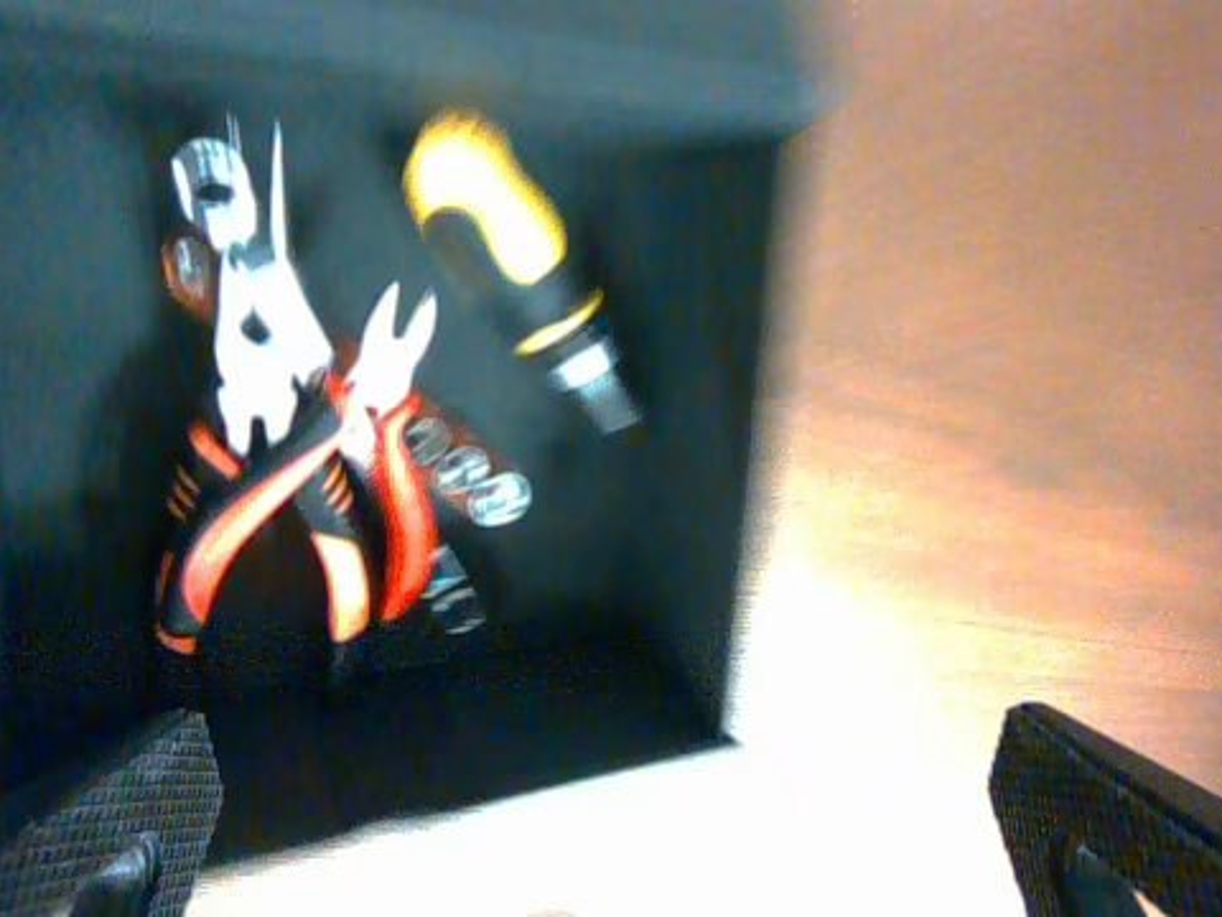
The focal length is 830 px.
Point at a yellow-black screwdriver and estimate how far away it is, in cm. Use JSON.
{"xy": [482, 207], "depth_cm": 22.5}
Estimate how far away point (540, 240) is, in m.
0.234
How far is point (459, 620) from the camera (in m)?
0.276
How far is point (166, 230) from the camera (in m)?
0.218
